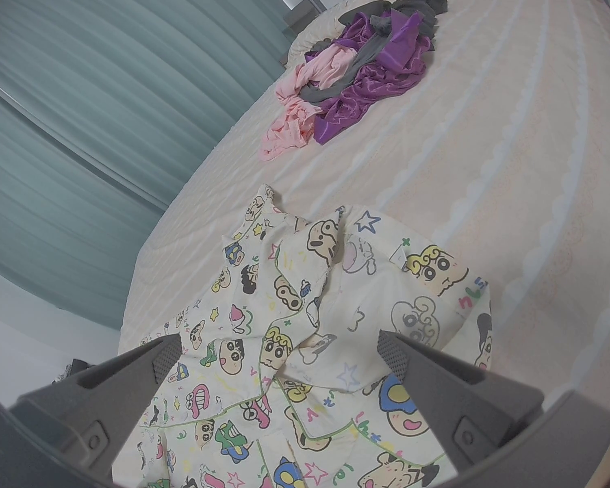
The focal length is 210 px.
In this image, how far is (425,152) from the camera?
0.218m

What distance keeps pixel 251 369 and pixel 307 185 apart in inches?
10.37

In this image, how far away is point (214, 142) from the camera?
1.293 metres

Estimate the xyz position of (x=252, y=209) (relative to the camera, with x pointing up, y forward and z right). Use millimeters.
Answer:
(63, 378, -96)

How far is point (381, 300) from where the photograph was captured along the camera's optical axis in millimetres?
164

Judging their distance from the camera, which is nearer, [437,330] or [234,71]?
[437,330]

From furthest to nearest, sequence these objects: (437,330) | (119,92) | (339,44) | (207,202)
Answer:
1. (119,92)
2. (207,202)
3. (339,44)
4. (437,330)

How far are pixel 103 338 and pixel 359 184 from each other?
268.6 centimetres

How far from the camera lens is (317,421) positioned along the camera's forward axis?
5.67 inches

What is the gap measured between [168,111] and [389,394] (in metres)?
1.620

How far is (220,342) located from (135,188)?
1.503m

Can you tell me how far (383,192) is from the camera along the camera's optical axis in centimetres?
23.2

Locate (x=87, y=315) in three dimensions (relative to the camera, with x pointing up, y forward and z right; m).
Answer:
(-0.784, 1.408, -2.190)

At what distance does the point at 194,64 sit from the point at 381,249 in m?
1.577

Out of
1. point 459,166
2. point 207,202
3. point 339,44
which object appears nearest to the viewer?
point 459,166

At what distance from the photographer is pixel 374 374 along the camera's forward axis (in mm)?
143

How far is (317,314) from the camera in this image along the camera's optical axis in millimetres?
205

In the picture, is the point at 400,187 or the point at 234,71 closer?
the point at 400,187

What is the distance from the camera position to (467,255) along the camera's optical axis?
15.3cm

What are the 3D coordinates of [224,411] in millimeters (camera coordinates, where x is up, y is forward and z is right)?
(-196, 195, -86)

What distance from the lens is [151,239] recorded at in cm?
99.4

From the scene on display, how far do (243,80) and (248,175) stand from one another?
119.1 centimetres

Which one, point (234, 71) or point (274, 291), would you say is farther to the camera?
point (234, 71)
